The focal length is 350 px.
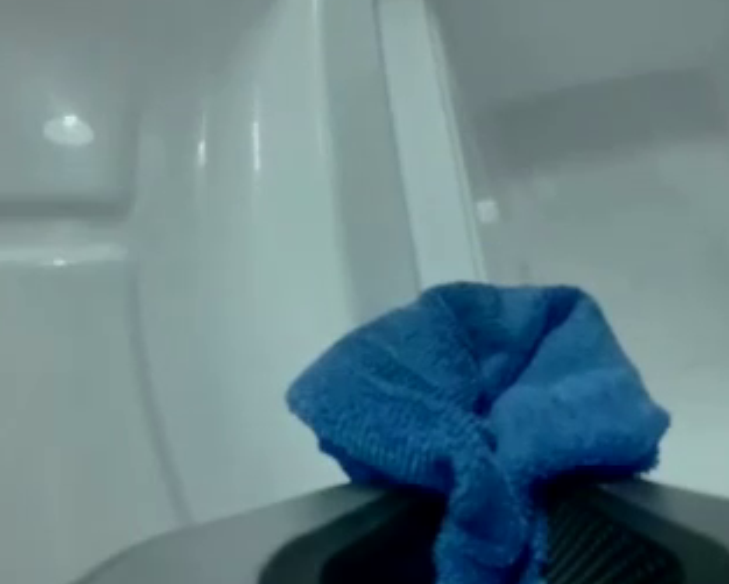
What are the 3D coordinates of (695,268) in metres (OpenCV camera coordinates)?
(0.277, -0.021, 0.213)

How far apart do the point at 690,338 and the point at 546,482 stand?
273 mm

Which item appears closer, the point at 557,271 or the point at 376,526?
the point at 376,526

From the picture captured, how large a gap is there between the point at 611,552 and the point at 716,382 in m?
0.298

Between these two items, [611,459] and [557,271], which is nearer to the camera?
[611,459]

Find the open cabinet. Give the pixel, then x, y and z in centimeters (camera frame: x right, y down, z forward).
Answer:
(699,171), at (28.3, -11.2, 20.5)

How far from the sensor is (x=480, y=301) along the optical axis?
93mm

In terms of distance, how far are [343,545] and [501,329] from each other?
65 millimetres

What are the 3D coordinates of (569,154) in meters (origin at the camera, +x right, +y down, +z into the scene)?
(0.172, -0.124, 0.258)

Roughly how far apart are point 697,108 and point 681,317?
197 millimetres

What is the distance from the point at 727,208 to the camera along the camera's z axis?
19.3 cm

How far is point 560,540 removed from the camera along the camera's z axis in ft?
0.241

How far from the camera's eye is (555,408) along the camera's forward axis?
77 mm

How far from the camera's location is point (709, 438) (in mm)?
209

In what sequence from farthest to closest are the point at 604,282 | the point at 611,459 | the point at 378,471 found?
the point at 604,282 → the point at 378,471 → the point at 611,459

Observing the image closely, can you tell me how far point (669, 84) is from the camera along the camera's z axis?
206 mm

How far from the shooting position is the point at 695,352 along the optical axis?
216mm

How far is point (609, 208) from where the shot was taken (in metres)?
0.247
